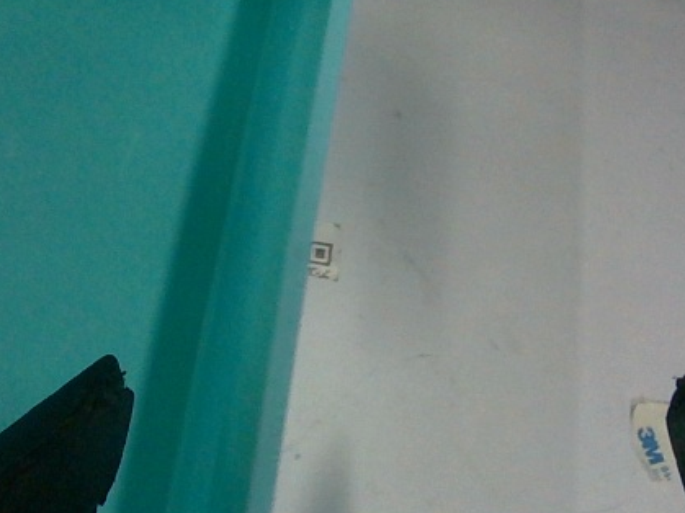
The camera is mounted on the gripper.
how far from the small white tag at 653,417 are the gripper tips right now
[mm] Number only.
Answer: 175
